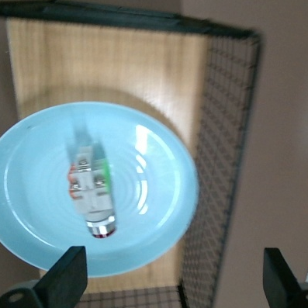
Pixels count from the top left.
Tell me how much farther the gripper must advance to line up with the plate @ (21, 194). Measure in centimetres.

10.4 centimetres

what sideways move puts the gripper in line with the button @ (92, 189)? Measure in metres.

left by 0.081 metres

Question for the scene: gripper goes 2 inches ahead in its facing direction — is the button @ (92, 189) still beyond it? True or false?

true

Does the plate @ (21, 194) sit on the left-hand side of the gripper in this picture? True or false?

true

